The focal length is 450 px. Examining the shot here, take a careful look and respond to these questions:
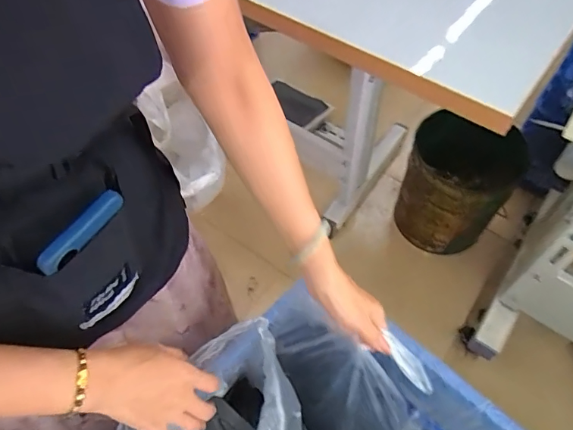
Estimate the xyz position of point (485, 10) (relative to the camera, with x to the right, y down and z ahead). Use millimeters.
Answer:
(491, -504, 1109)

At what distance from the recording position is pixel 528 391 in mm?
1313

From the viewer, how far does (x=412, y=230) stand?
140.7 centimetres

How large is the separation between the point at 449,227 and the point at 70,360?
114.5 centimetres

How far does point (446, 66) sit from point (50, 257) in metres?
1.15

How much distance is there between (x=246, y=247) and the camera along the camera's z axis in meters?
1.47

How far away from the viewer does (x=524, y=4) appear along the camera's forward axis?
1.03 meters

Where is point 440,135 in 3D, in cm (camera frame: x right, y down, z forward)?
(46.8, -24.3, 136.4)

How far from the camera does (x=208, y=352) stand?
0.52 metres

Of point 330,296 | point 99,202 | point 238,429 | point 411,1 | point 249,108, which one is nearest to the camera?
point 99,202

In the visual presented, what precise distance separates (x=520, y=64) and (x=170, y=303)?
0.97 meters

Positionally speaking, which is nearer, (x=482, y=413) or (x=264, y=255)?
(x=482, y=413)

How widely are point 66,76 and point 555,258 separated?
98.2 cm

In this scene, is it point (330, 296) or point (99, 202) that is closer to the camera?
point (99, 202)

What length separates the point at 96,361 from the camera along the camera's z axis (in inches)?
14.46

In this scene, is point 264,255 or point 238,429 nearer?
point 238,429

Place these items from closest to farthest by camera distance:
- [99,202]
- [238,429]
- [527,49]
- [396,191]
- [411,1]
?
1. [99,202]
2. [238,429]
3. [527,49]
4. [411,1]
5. [396,191]

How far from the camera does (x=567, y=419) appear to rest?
4.062 feet

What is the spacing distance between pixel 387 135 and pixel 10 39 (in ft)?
5.07

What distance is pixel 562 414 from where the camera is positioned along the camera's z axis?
4.097 ft

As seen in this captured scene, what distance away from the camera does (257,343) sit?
65.1 cm

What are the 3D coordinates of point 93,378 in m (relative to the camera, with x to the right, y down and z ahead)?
(-0.155, 0.131, 0.361)

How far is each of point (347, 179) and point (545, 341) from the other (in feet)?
2.52
